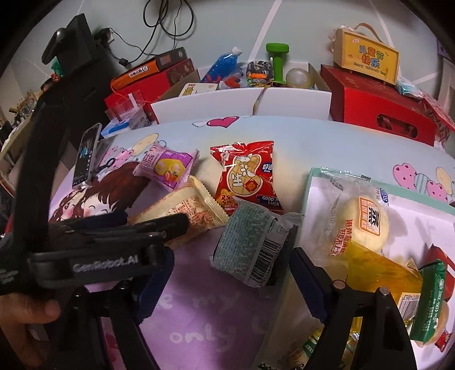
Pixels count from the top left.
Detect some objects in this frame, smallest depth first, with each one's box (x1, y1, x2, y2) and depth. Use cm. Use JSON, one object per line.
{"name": "packaged round bread", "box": [323, 170, 390, 257], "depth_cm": 10.9}
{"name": "green patterned snack package", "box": [211, 198, 302, 287], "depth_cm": 12.9}
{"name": "beige snack package", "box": [128, 175, 228, 249], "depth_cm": 15.8}
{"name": "red snack bag", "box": [210, 141, 284, 215], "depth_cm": 16.2}
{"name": "purple snack package", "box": [133, 142, 199, 191], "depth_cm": 20.1}
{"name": "white shallow box", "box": [151, 62, 332, 124], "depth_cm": 27.1}
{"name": "black smartphone", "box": [72, 123, 102, 189], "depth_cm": 28.3}
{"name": "red cardboard box", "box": [104, 58, 195, 111], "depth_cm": 42.1}
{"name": "blue plastic bottle", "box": [201, 46, 242, 83], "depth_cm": 43.0}

